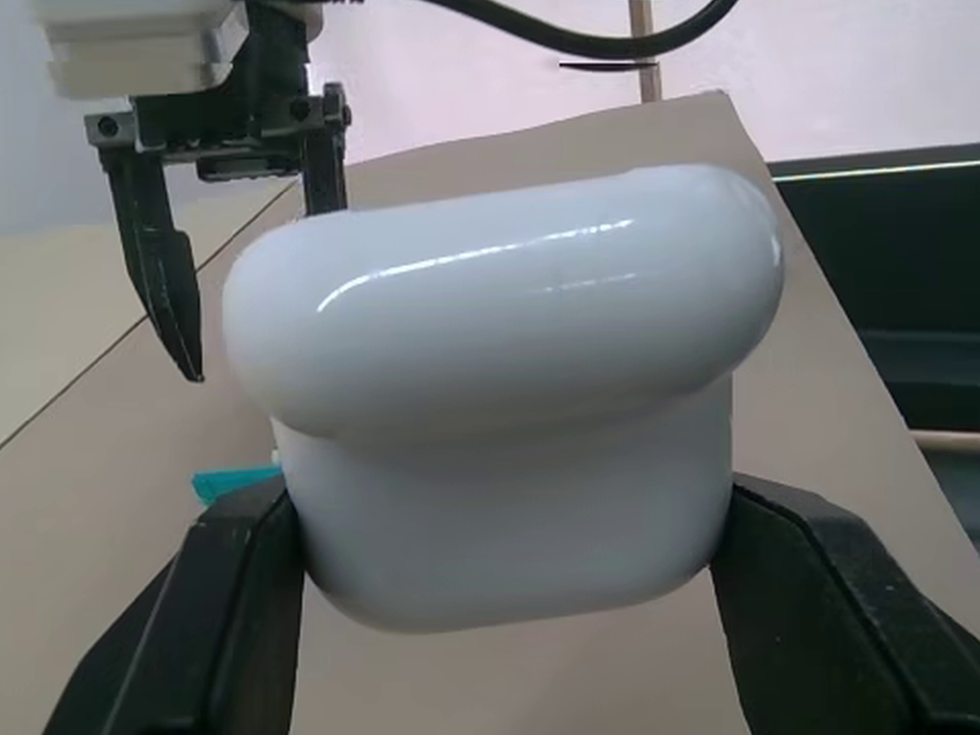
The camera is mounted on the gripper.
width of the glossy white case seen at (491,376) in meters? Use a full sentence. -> The glossy white case seen at (491,376) has a width of 0.046 m.
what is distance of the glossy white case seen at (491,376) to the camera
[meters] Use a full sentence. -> Relative to the camera, the glossy white case seen at (491,376) sits at a depth of 0.070 m.
